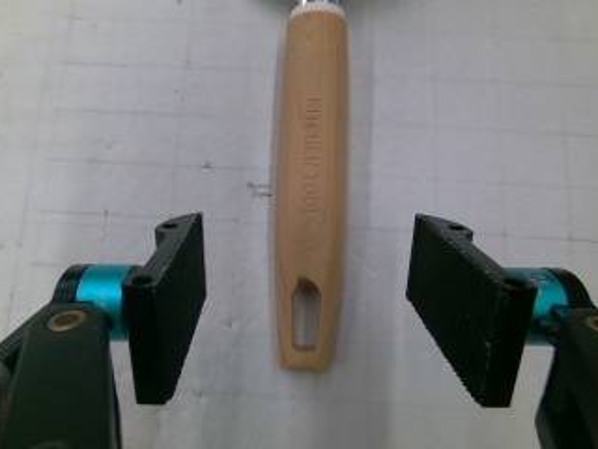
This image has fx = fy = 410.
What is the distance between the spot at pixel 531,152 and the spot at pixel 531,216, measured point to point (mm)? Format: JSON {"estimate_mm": 24}
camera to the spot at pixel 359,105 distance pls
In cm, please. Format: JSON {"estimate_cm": 15.5}
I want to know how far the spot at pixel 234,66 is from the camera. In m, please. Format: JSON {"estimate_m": 0.154}
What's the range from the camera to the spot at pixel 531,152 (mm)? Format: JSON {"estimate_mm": 156}
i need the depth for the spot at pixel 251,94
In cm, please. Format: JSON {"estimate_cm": 15.3}
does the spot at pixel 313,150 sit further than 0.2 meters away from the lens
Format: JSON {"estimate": false}
